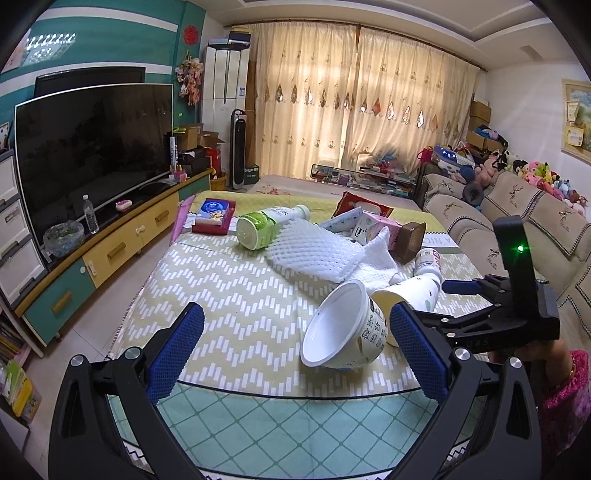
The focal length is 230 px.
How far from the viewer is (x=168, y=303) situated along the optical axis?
25.4 cm

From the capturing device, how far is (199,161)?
77.38 inches

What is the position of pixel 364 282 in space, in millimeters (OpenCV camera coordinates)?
(88, 49, 271)

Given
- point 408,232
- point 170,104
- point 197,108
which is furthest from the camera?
point 197,108

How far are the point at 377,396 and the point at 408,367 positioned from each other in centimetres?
5.5

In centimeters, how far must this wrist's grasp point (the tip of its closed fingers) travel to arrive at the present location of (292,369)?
12.0

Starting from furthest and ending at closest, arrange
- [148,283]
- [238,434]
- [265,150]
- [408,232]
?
[265,150]
[408,232]
[148,283]
[238,434]

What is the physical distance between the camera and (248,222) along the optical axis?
1.136ft

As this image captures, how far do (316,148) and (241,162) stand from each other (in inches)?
39.34

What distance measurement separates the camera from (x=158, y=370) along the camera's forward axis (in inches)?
2.40

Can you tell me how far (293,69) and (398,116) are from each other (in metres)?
1.463

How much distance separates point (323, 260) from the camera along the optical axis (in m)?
0.282

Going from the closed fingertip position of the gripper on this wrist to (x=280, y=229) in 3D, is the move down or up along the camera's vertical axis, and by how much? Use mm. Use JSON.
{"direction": "up", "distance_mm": 58}

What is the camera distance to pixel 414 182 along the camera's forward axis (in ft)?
8.054

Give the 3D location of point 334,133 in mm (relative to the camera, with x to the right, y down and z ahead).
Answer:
(537, -1441, 2695)

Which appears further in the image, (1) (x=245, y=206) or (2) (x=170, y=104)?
(2) (x=170, y=104)

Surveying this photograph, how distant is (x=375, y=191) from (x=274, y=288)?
2.487 meters

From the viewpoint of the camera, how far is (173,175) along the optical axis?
69.26 inches

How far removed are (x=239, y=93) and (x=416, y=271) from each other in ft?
8.835

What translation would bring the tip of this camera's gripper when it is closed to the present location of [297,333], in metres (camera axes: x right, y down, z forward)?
(0.005, 0.069, 0.115)

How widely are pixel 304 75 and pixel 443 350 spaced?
3.096m

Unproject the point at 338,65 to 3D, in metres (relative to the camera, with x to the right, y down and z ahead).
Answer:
(0.563, -2.211, 2.156)

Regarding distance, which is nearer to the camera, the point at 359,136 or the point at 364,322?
the point at 364,322

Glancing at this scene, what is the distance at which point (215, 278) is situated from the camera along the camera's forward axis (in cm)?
30.8

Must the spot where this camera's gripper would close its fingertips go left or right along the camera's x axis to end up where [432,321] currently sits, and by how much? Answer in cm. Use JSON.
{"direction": "right", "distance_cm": 12.9}

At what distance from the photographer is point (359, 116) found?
2.503 m
